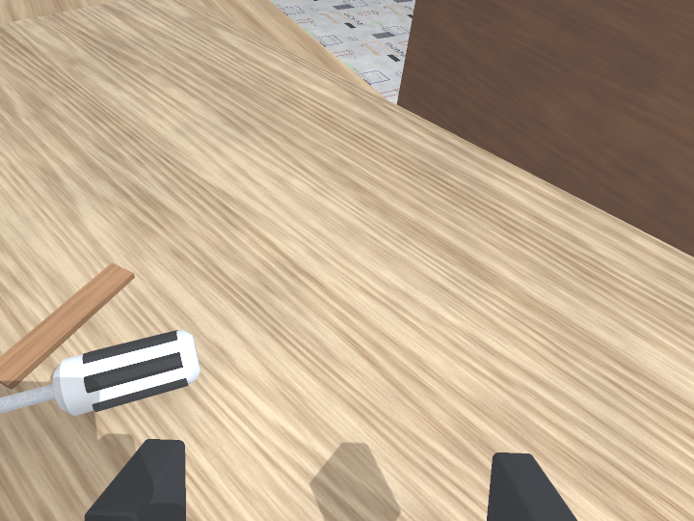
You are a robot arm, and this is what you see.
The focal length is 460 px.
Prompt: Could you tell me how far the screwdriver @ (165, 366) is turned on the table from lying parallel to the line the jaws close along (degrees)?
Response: 23

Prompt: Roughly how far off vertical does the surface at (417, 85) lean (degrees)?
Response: 0

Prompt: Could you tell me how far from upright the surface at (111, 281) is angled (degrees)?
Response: 90

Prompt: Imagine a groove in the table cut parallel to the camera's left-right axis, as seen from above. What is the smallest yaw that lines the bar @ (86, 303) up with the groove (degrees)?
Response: 65

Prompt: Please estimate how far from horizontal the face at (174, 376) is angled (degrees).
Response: 68

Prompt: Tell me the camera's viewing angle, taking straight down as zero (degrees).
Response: 43

